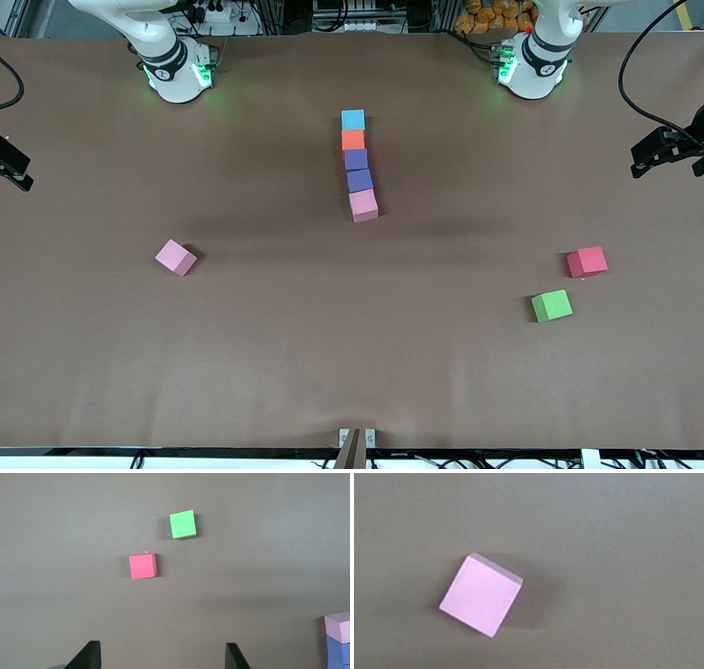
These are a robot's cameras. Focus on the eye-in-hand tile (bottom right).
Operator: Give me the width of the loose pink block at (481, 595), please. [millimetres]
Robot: 65 millimetres
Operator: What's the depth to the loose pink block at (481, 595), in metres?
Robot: 0.581 metres
